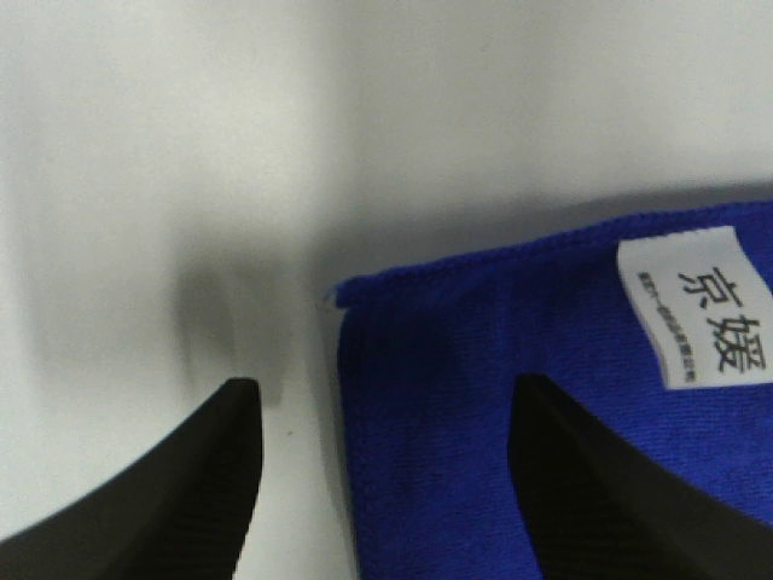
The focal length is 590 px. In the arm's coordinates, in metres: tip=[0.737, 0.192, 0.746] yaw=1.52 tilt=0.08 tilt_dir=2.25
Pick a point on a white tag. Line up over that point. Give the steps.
White tag: at (699, 308)
Spot straight below the gripper: (377, 372)
Error right in the image ~ 0.070 m
Error up in the image ~ 0.018 m
Image right, in the arm's axes = (cos(yaw), sin(yaw)) = (cos(1.52), sin(1.52)) = (0.051, 0.999)
Image up, in the arm's axes = (-sin(yaw), cos(yaw)) = (-0.999, 0.051)
Move = error right * image right + error up * image up = 0.070 * (0.051, 0.999) + 0.018 * (-0.999, 0.051) = (-0.014, 0.071) m
New position = tip + move = (0.737, 0.192) + (-0.014, 0.071) = (0.723, 0.263) m
Distance to move = sqrt((-0.014)**2 + 0.071**2) = 0.072 m
Lined up to begin with (within 0.02 m)? 0.072 >= 0.02, so no
